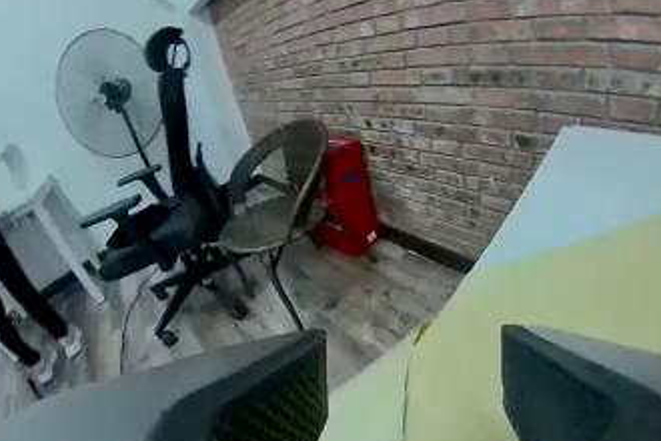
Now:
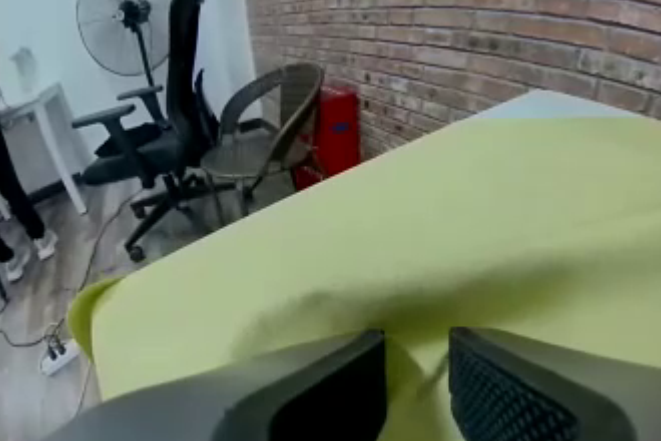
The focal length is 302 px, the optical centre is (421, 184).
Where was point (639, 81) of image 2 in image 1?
[647, 91]
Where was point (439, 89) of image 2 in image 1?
[447, 126]
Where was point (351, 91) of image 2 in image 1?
[354, 138]
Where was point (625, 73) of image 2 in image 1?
[632, 86]
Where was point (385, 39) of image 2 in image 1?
[381, 83]
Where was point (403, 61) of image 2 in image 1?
[404, 103]
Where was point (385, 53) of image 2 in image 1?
[383, 97]
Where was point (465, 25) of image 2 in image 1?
[463, 60]
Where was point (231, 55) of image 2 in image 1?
[222, 120]
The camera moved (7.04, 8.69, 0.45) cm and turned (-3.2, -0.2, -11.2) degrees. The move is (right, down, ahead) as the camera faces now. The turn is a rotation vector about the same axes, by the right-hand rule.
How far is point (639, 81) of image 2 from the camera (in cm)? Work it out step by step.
Match in image 1: (647, 91)
Lens distortion: too large to triangulate
Depth by eye ~ 56.3 cm
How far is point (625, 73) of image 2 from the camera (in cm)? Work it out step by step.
Match in image 1: (632, 86)
Lens distortion: too large to triangulate
Depth by eye ~ 57.8 cm
